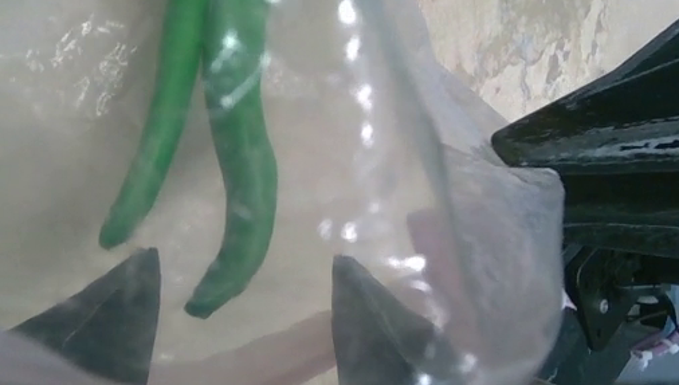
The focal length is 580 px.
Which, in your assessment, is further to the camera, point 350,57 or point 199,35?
point 350,57

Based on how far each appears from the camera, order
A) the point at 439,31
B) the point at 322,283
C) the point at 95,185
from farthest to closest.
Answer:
the point at 439,31 → the point at 322,283 → the point at 95,185

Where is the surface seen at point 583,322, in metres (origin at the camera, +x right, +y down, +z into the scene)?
(0.164, 0.088, 0.418)

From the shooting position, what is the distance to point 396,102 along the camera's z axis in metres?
0.288

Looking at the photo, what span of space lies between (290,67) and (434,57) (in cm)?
9.6

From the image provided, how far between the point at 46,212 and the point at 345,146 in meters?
0.136

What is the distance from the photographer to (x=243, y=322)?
240mm

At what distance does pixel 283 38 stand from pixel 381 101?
6.0 cm

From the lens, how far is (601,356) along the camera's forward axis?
1.442 ft

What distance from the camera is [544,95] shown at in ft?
1.270

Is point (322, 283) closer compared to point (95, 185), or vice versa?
point (95, 185)

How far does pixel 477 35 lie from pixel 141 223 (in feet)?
0.727

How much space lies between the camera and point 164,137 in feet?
0.685

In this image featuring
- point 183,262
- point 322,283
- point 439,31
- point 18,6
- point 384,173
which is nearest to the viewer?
point 18,6

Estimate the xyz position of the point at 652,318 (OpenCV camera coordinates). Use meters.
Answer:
(0.243, 0.098, 0.486)

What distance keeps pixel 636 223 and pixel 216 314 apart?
0.537 ft

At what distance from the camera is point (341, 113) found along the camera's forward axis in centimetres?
26.9

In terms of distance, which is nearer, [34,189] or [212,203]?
[34,189]

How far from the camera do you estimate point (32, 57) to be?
17.9 centimetres

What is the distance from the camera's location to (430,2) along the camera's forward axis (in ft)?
1.010

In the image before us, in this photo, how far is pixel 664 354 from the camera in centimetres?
51.2

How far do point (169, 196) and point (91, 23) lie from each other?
0.225 feet

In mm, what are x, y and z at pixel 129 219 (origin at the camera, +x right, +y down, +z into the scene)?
(-77, 10, 205)
